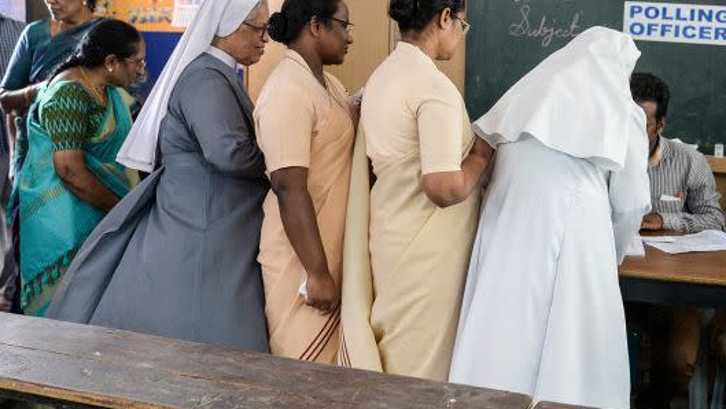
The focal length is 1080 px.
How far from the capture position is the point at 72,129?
3.47 metres

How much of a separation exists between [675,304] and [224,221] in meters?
1.31

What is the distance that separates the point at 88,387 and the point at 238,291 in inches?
35.6

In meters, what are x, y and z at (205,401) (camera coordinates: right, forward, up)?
(-0.30, 2.08, -0.38)

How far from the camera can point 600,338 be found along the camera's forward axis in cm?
270

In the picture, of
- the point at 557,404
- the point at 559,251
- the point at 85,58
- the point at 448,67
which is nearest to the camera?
the point at 557,404

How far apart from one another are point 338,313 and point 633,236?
0.86m

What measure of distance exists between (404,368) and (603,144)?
78cm

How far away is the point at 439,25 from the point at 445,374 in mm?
911

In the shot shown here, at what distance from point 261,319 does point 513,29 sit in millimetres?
2317

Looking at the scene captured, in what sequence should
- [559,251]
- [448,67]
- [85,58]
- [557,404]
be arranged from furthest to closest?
[448,67], [85,58], [559,251], [557,404]

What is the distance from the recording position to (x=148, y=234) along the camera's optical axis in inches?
122

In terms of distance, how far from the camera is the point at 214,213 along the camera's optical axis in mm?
3022

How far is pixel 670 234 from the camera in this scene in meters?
3.72

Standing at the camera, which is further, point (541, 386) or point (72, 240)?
point (72, 240)

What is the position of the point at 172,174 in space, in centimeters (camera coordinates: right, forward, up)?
(-54, 306, 8)

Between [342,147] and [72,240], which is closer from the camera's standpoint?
[342,147]

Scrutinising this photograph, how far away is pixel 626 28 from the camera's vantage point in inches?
183

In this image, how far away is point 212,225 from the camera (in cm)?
302

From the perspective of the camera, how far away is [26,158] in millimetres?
3635

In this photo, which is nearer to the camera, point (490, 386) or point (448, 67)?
point (490, 386)

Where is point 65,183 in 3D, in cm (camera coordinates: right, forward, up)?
(-97, 353, 7)

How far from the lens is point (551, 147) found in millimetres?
2670
